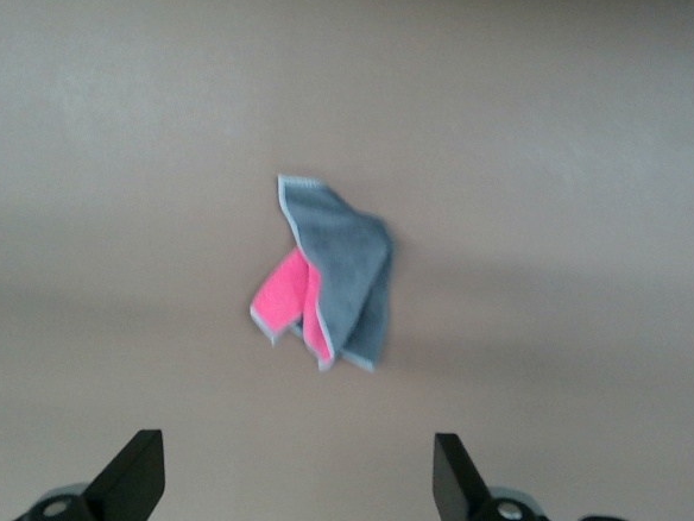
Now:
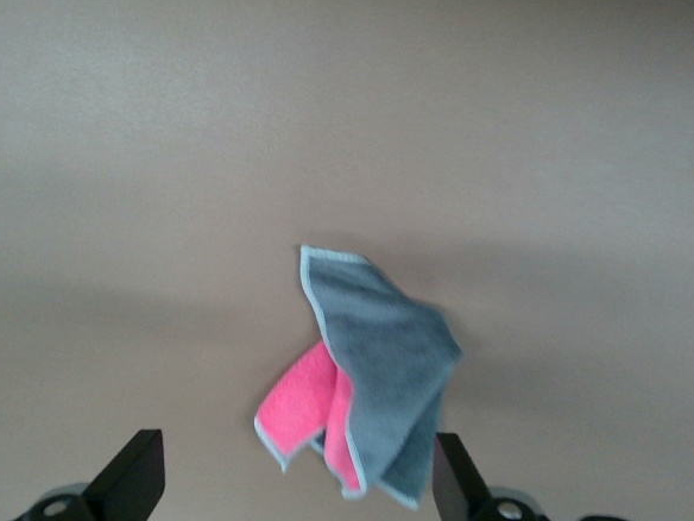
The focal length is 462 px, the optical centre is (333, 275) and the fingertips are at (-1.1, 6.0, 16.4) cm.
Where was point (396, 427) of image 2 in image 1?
[351, 302]
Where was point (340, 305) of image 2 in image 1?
[308, 217]
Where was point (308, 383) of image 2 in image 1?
[288, 279]
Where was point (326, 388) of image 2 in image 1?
[301, 282]
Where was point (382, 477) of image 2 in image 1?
[345, 346]
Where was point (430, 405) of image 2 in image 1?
[374, 283]
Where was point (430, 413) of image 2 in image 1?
[377, 293]
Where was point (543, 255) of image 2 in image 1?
[455, 175]
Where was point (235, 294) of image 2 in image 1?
[232, 214]
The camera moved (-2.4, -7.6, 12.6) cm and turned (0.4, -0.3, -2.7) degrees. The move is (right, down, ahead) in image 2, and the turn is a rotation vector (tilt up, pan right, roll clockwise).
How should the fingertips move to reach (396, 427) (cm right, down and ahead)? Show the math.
Match in image 1: (351, 302)
Lens distortion: small
Without the rotation = (351, 302) rotated by (-0.4, 0.3, 2.7) degrees = (352, 306)
Disparity in y = 306 - 427 = -121 px
Pixels from centre = 306 - 275 = 31 px
Depth = (focal length × move down - pixels from centre × move ahead) / disparity = (462 × (-7.6) - 31 × 12.6) / (-121) = (-3511.2 - 390.6) / (-121) = -3901.8 / (-121) = 32.2 cm
Right of the camera = (x - centre x) × depth / focal length = (396 - 333) × 32.2 / 462 = 4.4 cm
Down from the camera = (y - centre y) × depth / focal length = (427 - 275) × 32.2 / 462 = 10.6 cm
Offset = (right, down, depth) - fingertips = (4.4, 10.6, 32.2) - (-1.1, 6.0, 16.4) = (5.5, 4.6, 15.8) cm
Would the fingertips close on that exact spot? no
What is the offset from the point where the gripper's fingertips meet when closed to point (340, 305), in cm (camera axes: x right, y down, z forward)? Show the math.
Match in image 1: (308, 217)
Lens distortion: small
Without the rotation = (308, 217) rotated by (-0.4, 0.3, 2.7) degrees = (313, 219)
Disparity in y = 219 - 305 = -86 px
Pixels from centre = 219 - 275 = -56 px
Depth = (focal length × move down - pixels from centre × move ahead) / disparity = (462 × (-7.6) - (-56) × 12.6) / (-86) = (-3511.2 - (-705.6)) / (-86) = -2805.6 / (-86) = 32.6 cm
Right of the camera = (x - centre x) × depth / focal length = (340 - 333) × 32.6 / 462 = 0.5 cm
Down from the camera = (y - centre y) × depth / focal length = (305 - 275) × 32.6 / 462 = 2.1 cm
Offset = (right, down, depth) - fingertips = (0.5, 2.1, 32.6) - (-1.1, 6.0, 16.4) = (1.6, -3.9, 16.2) cm
Would the fingertips close on that exact spot? no
